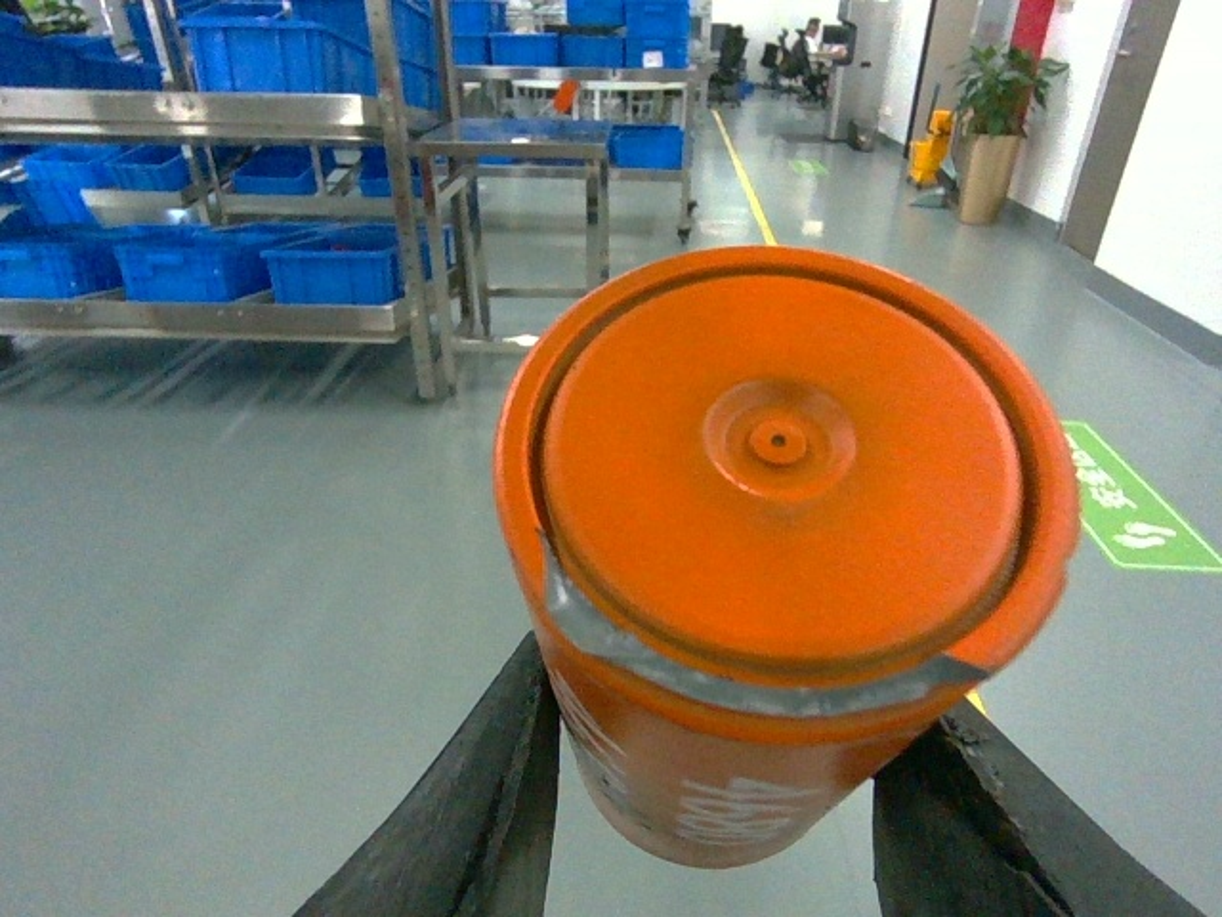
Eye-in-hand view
For the round orange plastic cap near x=783, y=476, the width is 0.04 m.
The estimated depth of the round orange plastic cap near x=783, y=476 from the camera is 0.06 m.
